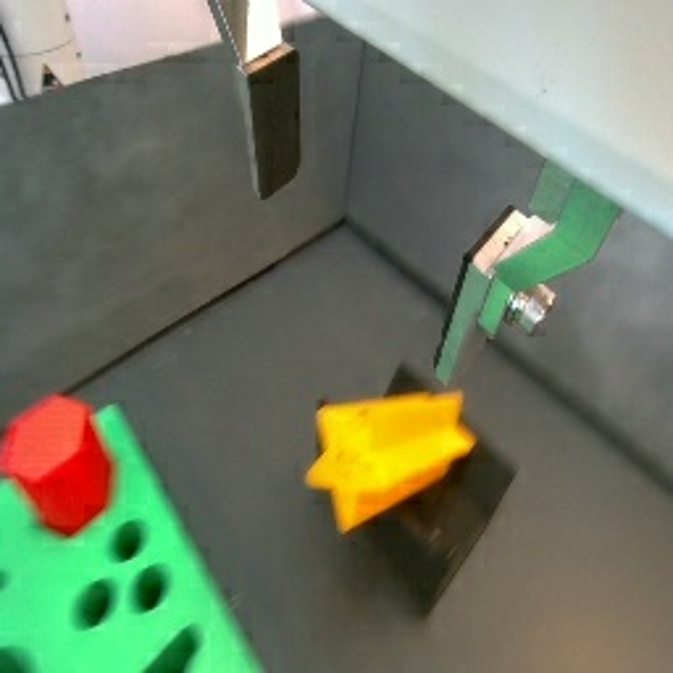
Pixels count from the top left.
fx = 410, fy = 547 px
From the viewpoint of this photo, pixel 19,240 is 38.1 centimeters away.
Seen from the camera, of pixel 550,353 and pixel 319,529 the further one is pixel 550,353.
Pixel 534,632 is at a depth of 29.2 centimeters.
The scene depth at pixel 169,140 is 45.3 centimeters.
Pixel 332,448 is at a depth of 23.9 centimeters.
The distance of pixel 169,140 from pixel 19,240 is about 16.4 centimeters.
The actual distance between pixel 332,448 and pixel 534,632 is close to 19.0 centimeters.
